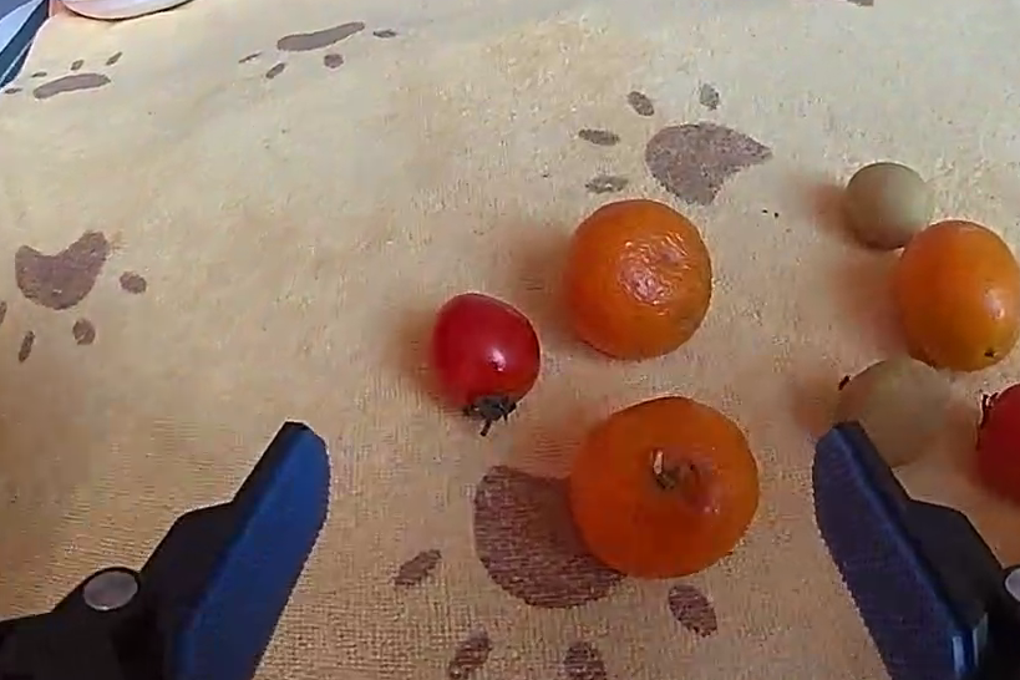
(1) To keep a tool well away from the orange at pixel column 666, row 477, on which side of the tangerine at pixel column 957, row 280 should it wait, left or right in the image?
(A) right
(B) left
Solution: A
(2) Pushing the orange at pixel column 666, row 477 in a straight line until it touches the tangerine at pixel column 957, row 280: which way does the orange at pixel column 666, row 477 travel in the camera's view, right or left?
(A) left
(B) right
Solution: B
